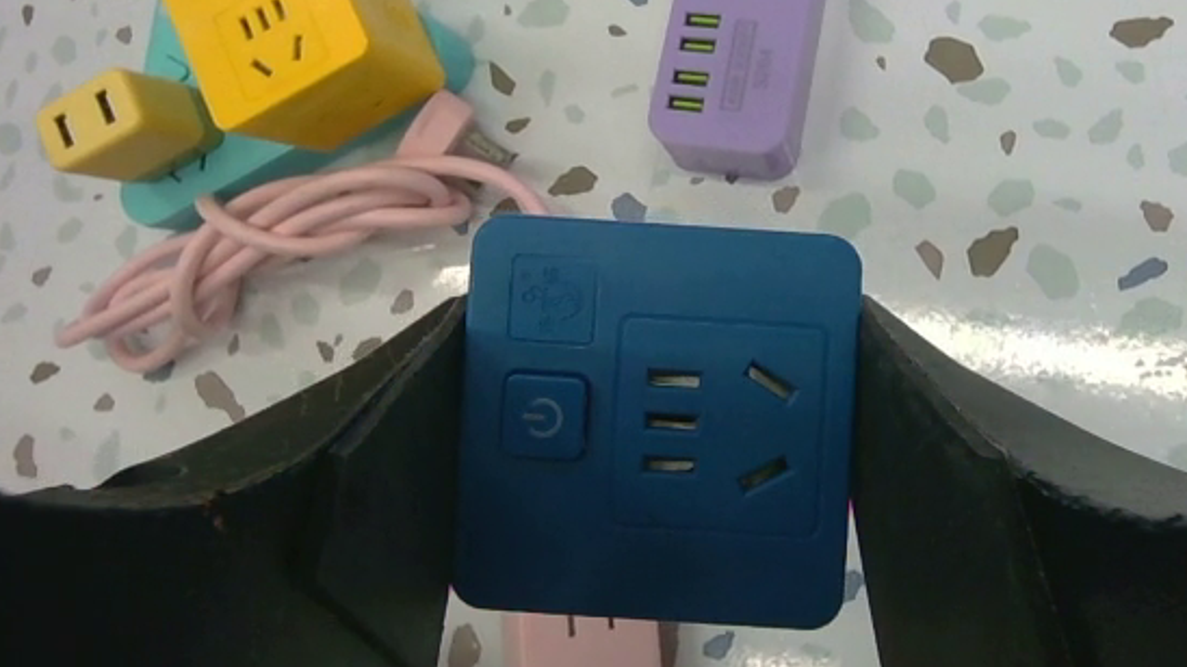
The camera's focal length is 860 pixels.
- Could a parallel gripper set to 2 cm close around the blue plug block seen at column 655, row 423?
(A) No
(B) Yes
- A
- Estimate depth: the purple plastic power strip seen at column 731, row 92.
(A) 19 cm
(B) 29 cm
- B
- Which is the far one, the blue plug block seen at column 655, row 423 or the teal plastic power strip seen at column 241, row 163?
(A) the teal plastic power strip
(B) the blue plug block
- A
